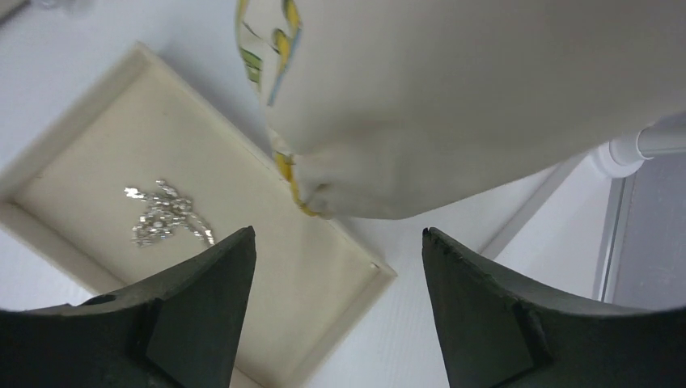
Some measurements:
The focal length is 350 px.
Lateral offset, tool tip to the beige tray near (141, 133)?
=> Left: 132 millimetres.
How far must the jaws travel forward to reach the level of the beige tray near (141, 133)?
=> 97 millimetres.
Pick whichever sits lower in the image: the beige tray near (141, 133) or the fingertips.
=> The fingertips.
